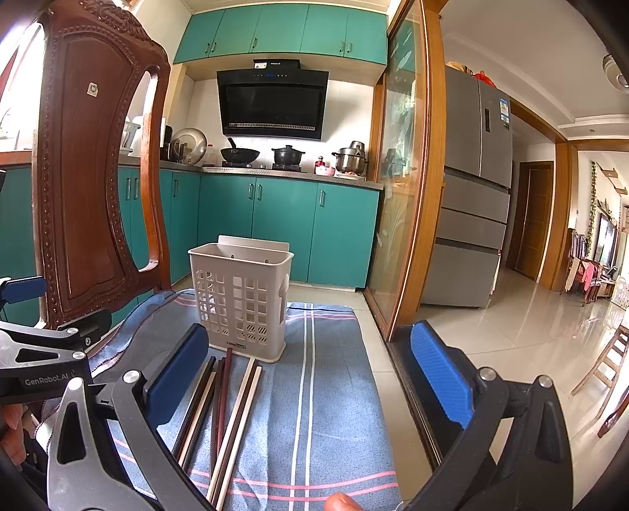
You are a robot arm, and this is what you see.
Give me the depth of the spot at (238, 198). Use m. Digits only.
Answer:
1.60
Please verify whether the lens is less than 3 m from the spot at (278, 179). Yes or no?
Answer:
Yes.
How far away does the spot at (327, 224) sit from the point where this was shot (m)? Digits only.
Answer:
1.65
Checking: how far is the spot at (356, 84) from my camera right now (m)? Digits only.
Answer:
1.84
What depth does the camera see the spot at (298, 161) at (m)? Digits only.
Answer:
1.78
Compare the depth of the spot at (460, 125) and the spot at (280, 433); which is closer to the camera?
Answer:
spot at (280, 433)
